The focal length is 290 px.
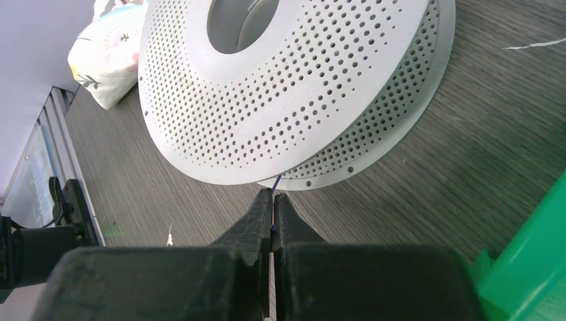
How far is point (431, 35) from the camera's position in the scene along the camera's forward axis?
0.520 ft

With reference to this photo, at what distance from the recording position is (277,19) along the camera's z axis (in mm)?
138

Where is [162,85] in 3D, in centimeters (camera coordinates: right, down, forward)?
(-7.5, -5.0, 18.3)

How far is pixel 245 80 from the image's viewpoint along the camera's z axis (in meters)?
0.146

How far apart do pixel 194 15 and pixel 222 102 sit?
2.64 inches

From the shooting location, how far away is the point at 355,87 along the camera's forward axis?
0.113 m

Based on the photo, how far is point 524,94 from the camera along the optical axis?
0.444ft

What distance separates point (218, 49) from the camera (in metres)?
0.162

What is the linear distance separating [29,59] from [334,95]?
560 millimetres

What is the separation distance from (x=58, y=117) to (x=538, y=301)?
0.598 m

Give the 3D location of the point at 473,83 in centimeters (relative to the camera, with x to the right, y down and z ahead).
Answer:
(10.0, -4.2, 14.7)

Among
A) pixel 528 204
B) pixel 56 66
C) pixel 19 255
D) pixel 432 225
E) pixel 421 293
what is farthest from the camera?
pixel 56 66

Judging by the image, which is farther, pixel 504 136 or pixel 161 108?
pixel 161 108

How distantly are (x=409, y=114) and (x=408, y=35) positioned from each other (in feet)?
0.219

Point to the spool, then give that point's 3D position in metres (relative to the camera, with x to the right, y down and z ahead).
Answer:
(300, 87), at (0.009, -0.034, 0.127)

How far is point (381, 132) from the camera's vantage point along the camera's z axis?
16.9 centimetres

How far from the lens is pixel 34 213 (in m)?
0.471

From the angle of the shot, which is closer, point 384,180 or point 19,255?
point 384,180
